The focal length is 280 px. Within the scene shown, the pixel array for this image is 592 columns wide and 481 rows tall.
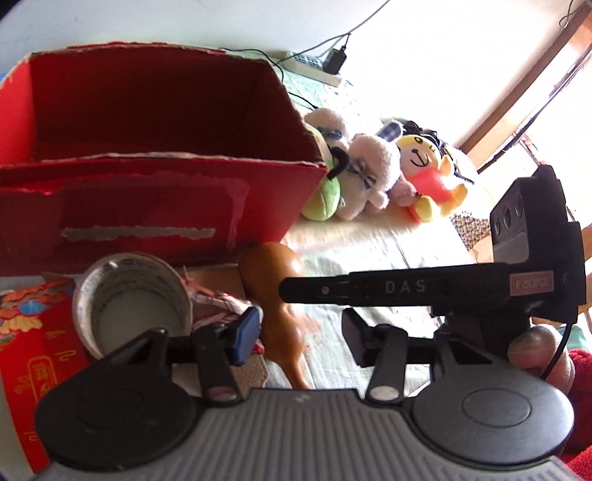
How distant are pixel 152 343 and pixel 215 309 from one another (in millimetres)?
115

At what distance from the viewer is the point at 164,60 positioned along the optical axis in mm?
219

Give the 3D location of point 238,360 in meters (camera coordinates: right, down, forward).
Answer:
(-0.026, 0.045, 0.099)

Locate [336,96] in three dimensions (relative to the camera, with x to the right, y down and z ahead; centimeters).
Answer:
(8.2, -38.7, 63.6)

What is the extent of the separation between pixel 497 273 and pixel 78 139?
0.431 meters

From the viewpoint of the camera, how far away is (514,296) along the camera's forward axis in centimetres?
11.3

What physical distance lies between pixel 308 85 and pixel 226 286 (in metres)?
0.590

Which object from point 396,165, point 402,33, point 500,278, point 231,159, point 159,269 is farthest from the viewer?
point 402,33

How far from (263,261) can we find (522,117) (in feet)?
5.931

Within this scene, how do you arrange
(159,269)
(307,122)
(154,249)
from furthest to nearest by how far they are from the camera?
(307,122), (154,249), (159,269)

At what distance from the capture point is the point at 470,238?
118.3 cm

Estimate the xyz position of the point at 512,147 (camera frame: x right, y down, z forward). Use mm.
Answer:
(1352, -640, 1326)

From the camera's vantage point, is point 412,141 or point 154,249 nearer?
point 154,249

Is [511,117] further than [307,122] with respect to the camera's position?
Yes

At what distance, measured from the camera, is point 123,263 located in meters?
0.165

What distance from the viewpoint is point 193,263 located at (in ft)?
0.773

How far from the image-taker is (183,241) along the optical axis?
203mm

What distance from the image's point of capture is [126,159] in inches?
4.70

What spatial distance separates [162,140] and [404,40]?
0.841m

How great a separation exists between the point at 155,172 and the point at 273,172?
0.075 metres

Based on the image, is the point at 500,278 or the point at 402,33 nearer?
the point at 500,278

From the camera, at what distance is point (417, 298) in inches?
4.89

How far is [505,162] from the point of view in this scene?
81.34 inches
